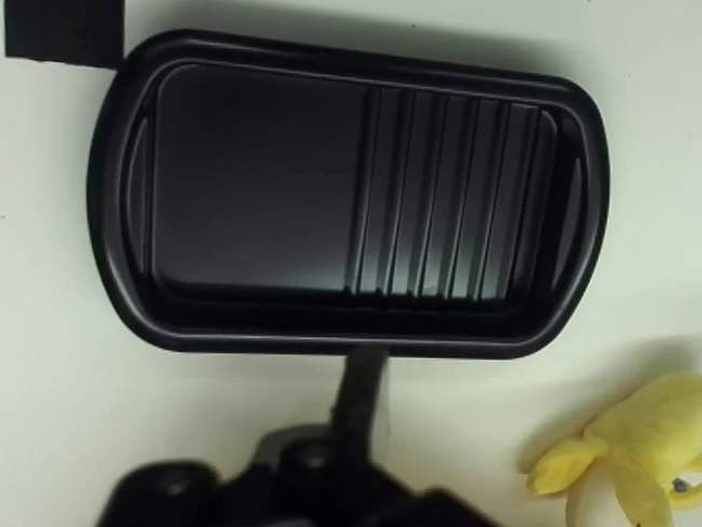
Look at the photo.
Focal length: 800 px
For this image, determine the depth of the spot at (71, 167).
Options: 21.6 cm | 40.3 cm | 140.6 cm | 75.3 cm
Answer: 40.3 cm
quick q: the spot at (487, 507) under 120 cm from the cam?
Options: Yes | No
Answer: Yes
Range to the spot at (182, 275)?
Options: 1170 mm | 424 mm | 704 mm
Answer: 424 mm
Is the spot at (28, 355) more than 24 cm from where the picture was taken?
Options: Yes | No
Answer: Yes
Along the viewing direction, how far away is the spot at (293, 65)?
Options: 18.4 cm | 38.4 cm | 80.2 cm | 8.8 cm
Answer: 38.4 cm
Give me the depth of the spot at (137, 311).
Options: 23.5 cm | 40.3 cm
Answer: 40.3 cm
